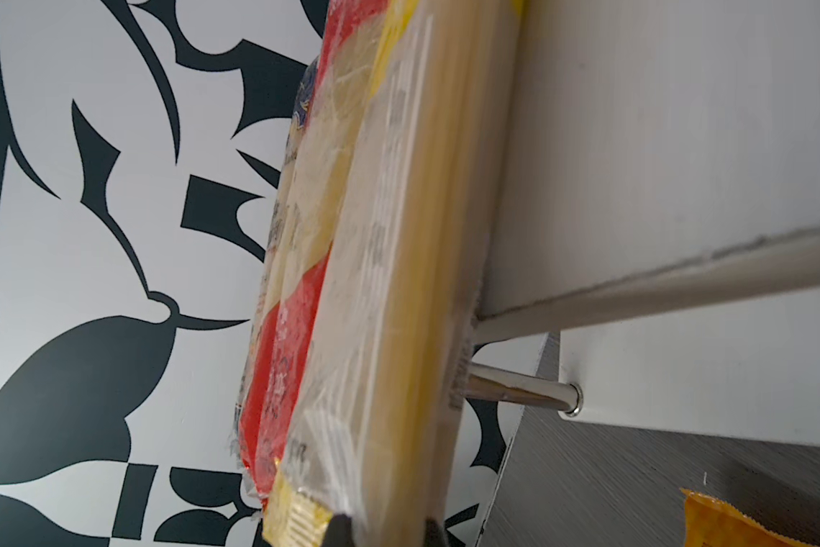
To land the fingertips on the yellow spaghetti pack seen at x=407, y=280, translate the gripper 0 mm to the right, 47 mm up and 14 mm forward.
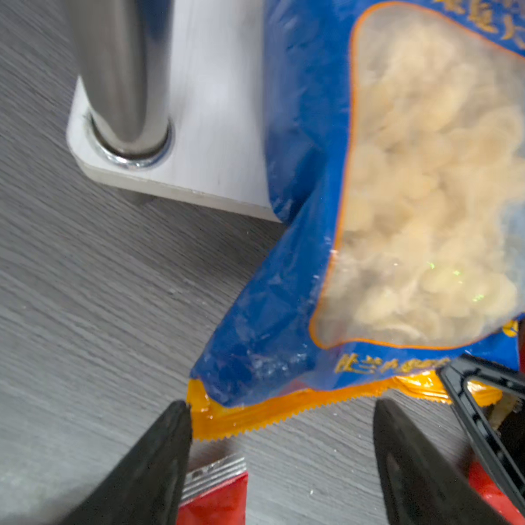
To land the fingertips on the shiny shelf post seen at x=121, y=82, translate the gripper 41 mm to the left, 91 mm up and 25 mm forward.
